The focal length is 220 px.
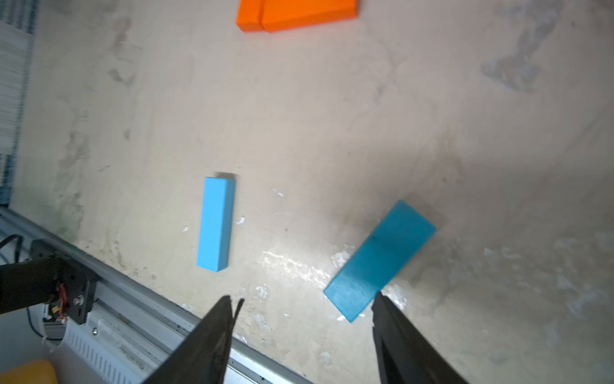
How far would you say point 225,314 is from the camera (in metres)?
0.087

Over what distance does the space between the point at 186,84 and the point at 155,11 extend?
0.398 ft

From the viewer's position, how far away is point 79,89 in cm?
35.4

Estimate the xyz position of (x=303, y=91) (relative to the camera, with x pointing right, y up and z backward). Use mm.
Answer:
(0, 86, -200)

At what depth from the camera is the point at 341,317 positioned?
17.8 cm

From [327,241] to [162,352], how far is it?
243 millimetres

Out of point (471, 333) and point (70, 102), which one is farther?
point (70, 102)

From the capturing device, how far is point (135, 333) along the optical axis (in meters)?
0.274

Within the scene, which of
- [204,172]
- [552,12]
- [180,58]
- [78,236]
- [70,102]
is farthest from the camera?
[70,102]

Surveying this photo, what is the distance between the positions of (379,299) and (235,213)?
6.62 inches

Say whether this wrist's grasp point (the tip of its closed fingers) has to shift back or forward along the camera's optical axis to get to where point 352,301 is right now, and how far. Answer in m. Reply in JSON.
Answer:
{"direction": "forward", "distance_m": 0.066}

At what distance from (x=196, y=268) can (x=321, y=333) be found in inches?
5.91

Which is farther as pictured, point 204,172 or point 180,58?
point 180,58

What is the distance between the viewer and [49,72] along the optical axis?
1.308 ft

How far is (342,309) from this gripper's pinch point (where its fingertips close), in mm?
82

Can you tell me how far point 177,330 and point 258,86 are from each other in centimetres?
27.1

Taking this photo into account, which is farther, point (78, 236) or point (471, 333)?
point (78, 236)

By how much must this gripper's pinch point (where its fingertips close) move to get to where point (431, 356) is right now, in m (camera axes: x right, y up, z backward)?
(0.038, 0.005, 0.031)

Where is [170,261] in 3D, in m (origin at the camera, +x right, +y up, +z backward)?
(-0.158, -0.078, -0.256)

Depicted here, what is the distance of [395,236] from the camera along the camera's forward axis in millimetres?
153

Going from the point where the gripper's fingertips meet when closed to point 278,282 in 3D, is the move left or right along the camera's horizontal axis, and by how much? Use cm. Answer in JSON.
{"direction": "left", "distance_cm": 2.4}

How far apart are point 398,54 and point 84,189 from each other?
45.7 cm

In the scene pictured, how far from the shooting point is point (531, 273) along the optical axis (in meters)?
0.135

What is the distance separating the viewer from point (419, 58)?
0.164m

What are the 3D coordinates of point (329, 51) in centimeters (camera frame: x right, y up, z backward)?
(2.4, 11.6, -19.1)

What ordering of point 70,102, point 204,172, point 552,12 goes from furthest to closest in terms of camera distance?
point 70,102 > point 204,172 > point 552,12

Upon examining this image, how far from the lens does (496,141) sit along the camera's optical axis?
144 millimetres
